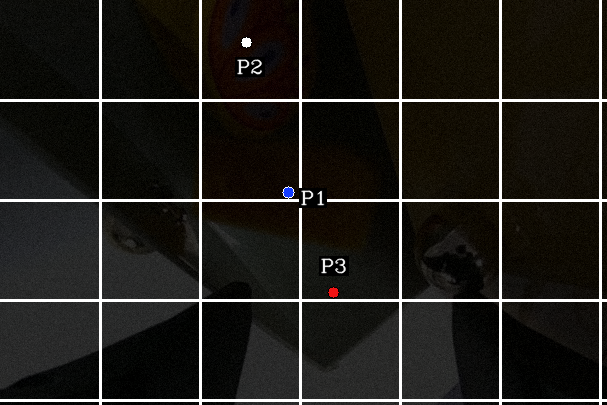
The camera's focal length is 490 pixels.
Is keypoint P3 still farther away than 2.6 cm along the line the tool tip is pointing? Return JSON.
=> {"result": true}
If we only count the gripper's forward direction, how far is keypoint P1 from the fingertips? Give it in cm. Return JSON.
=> {"result_cm": 3.6}
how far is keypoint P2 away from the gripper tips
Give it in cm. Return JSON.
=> {"result_cm": 7.8}
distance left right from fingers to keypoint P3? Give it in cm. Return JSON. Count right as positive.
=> {"right_cm": -1.1}
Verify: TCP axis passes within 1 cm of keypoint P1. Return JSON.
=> {"result": false}
